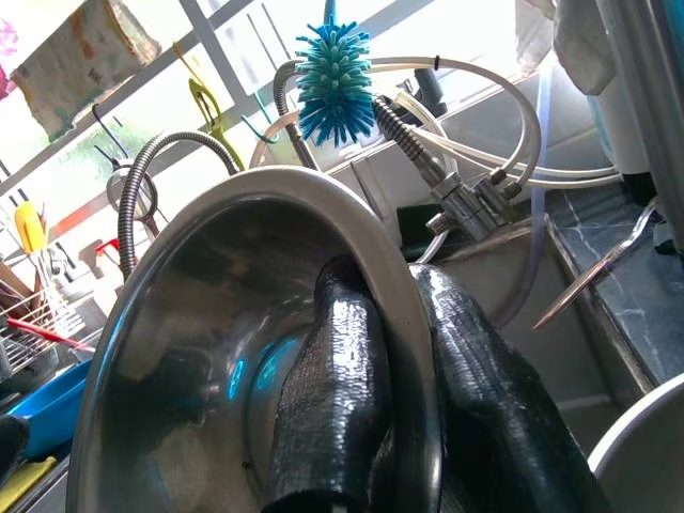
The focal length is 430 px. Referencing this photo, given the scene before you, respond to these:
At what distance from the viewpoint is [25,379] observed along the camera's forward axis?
679 millimetres

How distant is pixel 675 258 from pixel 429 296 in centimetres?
26.9

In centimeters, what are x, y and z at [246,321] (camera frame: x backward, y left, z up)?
(-15.3, 3.5, -2.6)

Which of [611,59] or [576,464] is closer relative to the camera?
[576,464]

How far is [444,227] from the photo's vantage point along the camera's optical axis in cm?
32.6

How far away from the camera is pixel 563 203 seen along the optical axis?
1.367 feet

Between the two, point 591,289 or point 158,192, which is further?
point 158,192

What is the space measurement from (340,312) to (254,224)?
0.216ft

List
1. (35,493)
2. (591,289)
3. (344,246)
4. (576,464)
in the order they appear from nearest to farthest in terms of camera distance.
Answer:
(576,464)
(344,246)
(591,289)
(35,493)

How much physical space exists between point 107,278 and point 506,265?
599mm

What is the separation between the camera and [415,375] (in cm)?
6.6

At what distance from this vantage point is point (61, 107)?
629mm

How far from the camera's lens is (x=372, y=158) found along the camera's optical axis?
0.505m

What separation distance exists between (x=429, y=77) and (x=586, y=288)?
1.019ft

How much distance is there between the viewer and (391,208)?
52.3cm

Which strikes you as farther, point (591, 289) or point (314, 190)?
point (591, 289)

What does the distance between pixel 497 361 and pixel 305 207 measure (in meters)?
0.056

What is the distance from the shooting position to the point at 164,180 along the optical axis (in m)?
0.647

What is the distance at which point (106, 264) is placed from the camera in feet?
2.223

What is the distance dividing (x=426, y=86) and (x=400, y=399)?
486 millimetres

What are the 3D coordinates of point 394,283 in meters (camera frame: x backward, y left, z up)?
(-0.074, -0.009, -0.006)

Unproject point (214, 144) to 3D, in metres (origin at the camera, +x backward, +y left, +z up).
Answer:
(-0.523, 0.158, 0.130)

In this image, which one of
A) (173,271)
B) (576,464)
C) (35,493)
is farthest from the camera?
(35,493)
